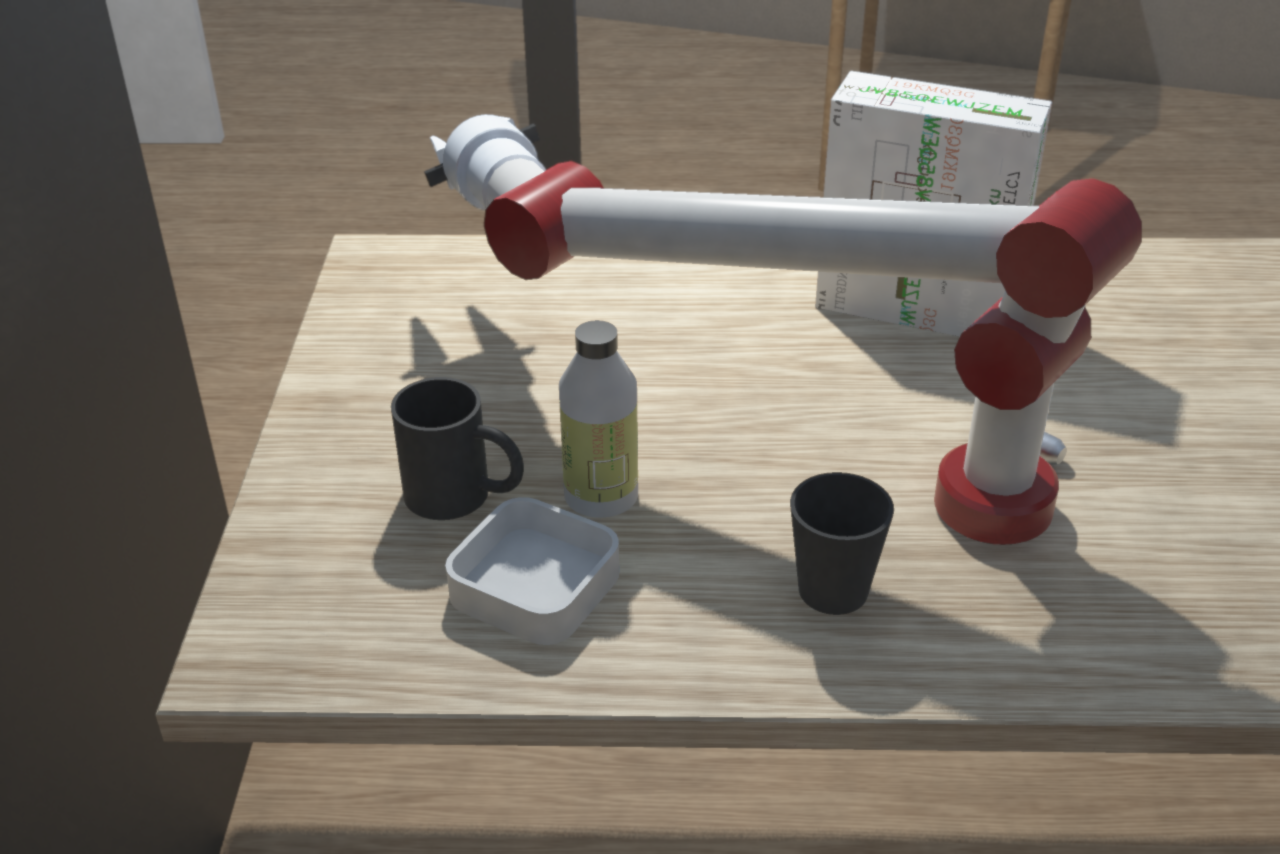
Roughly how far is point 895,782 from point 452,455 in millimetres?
886

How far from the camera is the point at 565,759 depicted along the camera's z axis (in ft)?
5.698

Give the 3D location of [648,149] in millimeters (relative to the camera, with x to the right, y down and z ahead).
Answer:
(18, -573, 2995)

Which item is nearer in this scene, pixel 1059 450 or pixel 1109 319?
pixel 1059 450

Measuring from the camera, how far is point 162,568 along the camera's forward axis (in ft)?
4.732

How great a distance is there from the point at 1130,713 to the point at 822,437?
33.3 cm

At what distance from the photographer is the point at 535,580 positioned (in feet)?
3.359

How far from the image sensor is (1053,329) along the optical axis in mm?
951

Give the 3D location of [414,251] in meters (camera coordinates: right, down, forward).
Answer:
(-0.216, -0.168, 1.389)

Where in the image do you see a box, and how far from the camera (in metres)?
(927, 164), 1.184 metres

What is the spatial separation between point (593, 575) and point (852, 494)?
0.613ft

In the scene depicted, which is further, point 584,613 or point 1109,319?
point 1109,319

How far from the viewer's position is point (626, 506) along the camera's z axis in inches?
42.71

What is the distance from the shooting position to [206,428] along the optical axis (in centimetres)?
157.6

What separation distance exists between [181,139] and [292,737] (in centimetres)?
234.0

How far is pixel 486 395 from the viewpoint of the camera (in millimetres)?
1204

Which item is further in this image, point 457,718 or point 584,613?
point 584,613

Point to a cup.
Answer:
(832, 559)

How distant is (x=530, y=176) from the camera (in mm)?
1105
